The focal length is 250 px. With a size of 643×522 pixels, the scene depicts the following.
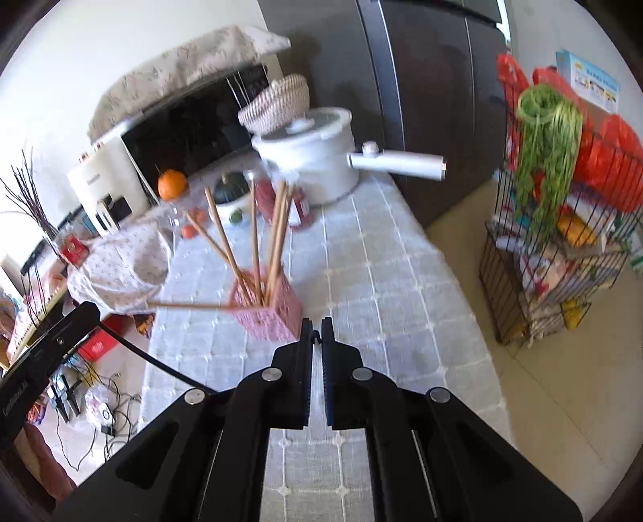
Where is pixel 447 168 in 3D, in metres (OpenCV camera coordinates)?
(0.444, -0.329, 0.711)

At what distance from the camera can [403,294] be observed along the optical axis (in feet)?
1.210

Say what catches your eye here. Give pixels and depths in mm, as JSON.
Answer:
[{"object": "pink perforated plastic holder", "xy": [268, 317], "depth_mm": 309}, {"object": "grey checked tablecloth", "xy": [393, 288], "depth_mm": 381}]

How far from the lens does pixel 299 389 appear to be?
7.6cm

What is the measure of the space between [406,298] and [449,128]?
0.603 metres

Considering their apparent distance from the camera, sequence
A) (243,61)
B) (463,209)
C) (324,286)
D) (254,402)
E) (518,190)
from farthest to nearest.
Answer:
1. (463,209)
2. (243,61)
3. (324,286)
4. (518,190)
5. (254,402)

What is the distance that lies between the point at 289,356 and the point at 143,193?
836 millimetres

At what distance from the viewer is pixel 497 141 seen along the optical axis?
80.9cm

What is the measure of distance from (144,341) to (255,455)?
3.615ft

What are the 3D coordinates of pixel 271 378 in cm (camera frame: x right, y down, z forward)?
(-1.5, 3.8, 7.6)

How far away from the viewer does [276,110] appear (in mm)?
430

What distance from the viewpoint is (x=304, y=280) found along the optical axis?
0.440 metres

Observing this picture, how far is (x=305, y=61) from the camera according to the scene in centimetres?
63.1

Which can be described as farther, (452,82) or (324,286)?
(452,82)

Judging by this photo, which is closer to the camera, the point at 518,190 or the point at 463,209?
the point at 518,190

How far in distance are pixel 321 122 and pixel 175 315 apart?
528 mm

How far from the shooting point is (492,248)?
1.703 feet

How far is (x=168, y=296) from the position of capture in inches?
19.69
